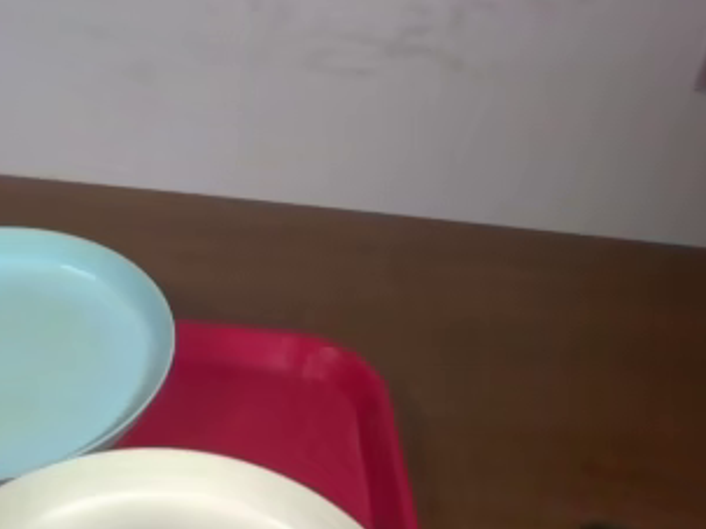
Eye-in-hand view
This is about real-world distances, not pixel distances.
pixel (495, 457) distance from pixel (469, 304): 154 mm
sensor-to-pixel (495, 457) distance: 393 mm
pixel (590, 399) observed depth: 457 mm
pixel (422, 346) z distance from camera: 475 mm
